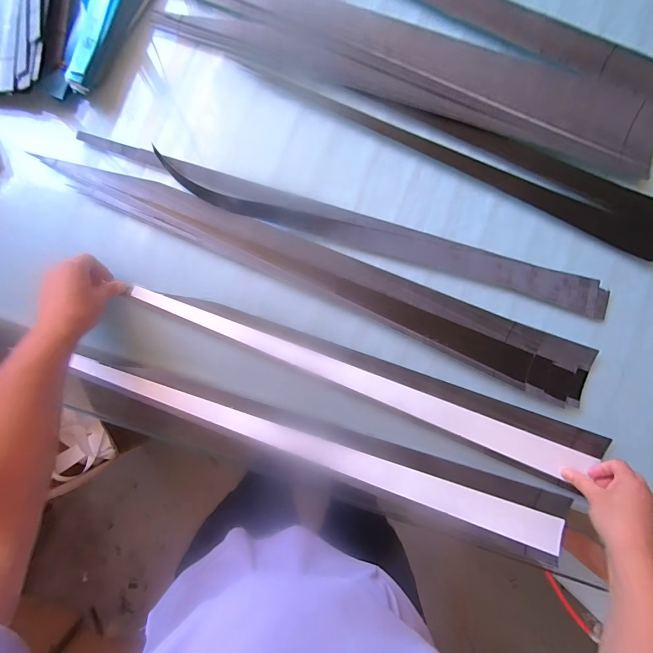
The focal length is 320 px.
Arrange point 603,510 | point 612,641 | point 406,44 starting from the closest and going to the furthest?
point 612,641 → point 603,510 → point 406,44

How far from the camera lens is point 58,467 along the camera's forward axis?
33.01 inches

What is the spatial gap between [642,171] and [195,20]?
76.3 cm

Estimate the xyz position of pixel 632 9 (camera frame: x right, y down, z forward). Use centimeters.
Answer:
(54.0, -55.9, 57.3)

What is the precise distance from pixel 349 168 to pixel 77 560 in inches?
63.06

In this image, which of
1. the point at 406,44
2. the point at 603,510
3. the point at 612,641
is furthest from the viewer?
the point at 406,44

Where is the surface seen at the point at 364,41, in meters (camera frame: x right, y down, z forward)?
(0.061, -0.450, 0.512)

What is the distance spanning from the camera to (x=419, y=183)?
522mm

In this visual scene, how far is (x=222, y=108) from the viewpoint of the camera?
0.514 metres

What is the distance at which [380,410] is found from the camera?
52.0cm

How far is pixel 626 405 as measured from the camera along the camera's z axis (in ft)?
1.685

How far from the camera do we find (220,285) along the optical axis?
500 millimetres

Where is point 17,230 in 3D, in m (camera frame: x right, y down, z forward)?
(-0.456, -0.142, 0.479)

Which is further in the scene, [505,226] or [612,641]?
[505,226]

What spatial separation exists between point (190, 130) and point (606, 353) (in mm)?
740

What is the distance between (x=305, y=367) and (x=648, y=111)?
0.695 m

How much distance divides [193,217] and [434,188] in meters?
0.381

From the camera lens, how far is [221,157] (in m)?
0.506

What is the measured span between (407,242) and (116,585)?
5.278 feet

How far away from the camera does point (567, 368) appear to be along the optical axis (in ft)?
1.636

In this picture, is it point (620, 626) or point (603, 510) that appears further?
point (603, 510)

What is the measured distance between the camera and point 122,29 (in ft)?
1.664

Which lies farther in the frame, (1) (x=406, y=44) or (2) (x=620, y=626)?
(1) (x=406, y=44)
